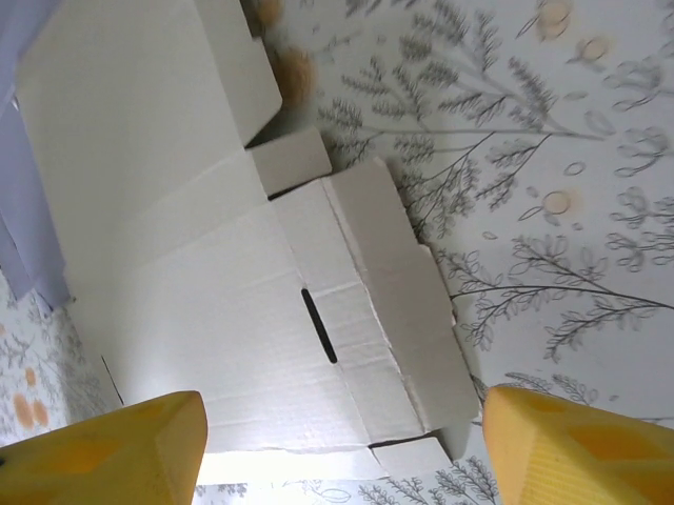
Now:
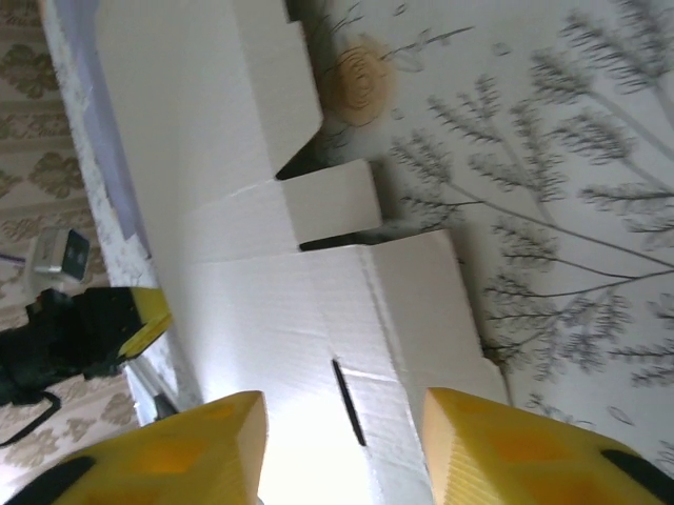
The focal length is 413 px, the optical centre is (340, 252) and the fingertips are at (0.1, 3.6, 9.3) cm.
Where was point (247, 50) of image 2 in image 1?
[216, 55]
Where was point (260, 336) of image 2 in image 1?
[224, 304]
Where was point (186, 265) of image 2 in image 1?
[131, 271]
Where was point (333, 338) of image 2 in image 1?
[302, 267]
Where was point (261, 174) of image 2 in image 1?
[229, 150]
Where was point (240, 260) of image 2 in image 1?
[203, 236]
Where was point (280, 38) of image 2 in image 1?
[245, 50]
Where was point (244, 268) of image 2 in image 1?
[207, 243]
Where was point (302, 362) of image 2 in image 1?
[270, 309]
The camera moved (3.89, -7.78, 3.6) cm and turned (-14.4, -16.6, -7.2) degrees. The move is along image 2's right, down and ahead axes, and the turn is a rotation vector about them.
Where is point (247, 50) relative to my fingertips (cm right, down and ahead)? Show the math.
In image 1: (216, 55)
Lens distortion: small
With the camera's turn undone = (216, 55) rotated by (14.4, 16.6, 7.2) degrees = (365, -91)
Disparity in y = -91 − 50 = -141 px
Pixels from centre = -91 − 252 = -343 px
Depth = (focal length × move down − pixels from centre × move ahead) / disparity = (413 × (-7.78) − (-343) × 3.6) / (-141) = (-3213.14 − (-1234.8)) / (-141) = -1978.34 / (-141) = 14.0 cm
Right of the camera = (x − centre x) × depth / focal length = (247 − 340) × 14.0 / 413 = -3.2 cm
Down from the camera = (y − centre y) × depth / focal length = (50 − 252) × 14.0 / 413 = -6.8 cm
From the fingertips = (right, down, depth) − fingertips = (-3.2, -6.8, 14.0) − (0.1, 3.6, 9.3) = (-3.3, -10.4, 4.7) cm
If I closed now, would that point be between the fingertips? no
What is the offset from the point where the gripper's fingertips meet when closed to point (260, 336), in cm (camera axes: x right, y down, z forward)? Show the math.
In image 1: (224, 304)
Lens distortion: small
With the camera's turn undone = (224, 304) rotated by (14.4, 16.6, 7.2) degrees = (348, 192)
Disparity in y = 192 − 336 = -144 px
Pixels from centre = 192 − 252 = -60 px
Depth = (focal length × move down − pixels from centre × move ahead) / disparity = (413 × (-7.78) − (-60) × 3.6) / (-144) = (-3213.14 − (-216)) / (-144) = -2997.14 / (-144) = 20.8 cm
Right of the camera = (x − centre x) × depth / focal length = (260 − 340) × 20.8 / 413 = -4.0 cm
Down from the camera = (y − centre y) × depth / focal length = (336 − 252) × 20.8 / 413 = 4.2 cm
From the fingertips = (right, down, depth) − fingertips = (-4.0, 4.2, 20.8) − (0.1, 3.6, 9.3) = (-4.1, 0.6, 11.5) cm
If I closed now, would that point be between the fingertips? no
